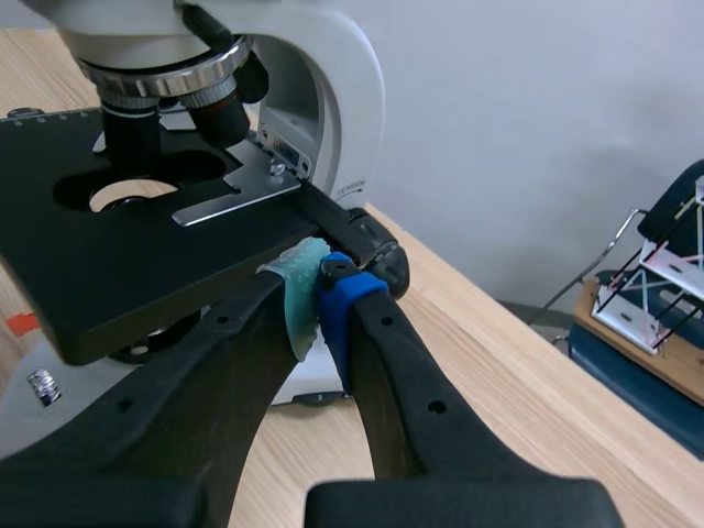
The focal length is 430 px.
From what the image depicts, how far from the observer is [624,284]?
94.5cm

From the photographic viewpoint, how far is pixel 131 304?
150 mm

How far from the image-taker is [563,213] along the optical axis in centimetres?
125.0

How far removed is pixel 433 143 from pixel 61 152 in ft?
3.328

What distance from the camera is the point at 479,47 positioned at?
95.3 cm

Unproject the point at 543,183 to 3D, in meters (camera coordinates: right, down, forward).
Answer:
(0.513, -0.218, 1.190)

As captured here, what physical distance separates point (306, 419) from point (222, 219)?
201mm

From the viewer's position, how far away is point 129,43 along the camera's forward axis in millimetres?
134

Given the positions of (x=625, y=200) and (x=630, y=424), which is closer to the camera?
(x=630, y=424)

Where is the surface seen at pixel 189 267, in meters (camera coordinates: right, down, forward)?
(-0.066, 0.002, 0.168)

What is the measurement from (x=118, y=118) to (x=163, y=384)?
0.457 feet

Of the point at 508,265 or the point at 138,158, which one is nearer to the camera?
the point at 138,158

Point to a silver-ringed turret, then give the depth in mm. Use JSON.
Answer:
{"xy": [165, 78], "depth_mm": 147}

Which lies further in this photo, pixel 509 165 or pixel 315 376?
pixel 509 165

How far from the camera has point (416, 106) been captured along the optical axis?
1.048 meters

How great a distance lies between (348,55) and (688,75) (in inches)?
44.91

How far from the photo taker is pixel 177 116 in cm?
23.8

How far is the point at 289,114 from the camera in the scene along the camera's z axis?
0.845ft
